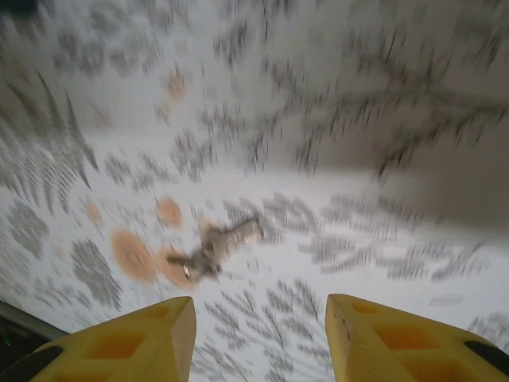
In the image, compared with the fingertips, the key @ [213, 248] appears higher.
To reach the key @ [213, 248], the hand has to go left.
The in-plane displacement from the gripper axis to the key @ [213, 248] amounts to 24 mm left and 28 mm down.
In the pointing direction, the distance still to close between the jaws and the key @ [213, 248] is 70 mm.
